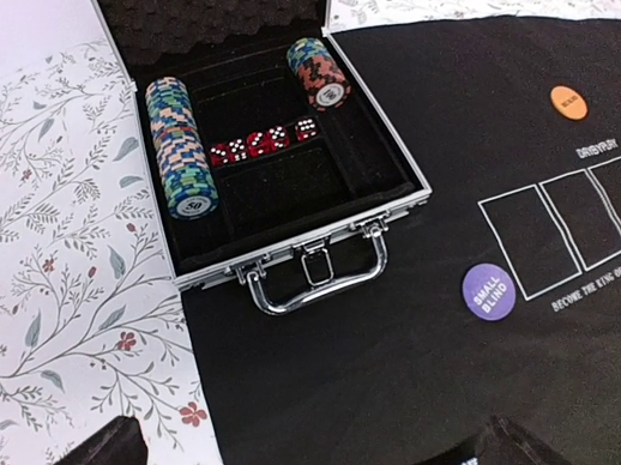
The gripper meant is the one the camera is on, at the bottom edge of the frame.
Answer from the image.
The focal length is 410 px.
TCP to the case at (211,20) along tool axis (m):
0.323
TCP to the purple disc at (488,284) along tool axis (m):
0.197
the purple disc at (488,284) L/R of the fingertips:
right
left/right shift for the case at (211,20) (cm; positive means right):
-9.3
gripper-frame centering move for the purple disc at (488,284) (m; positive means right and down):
0.140, 0.078
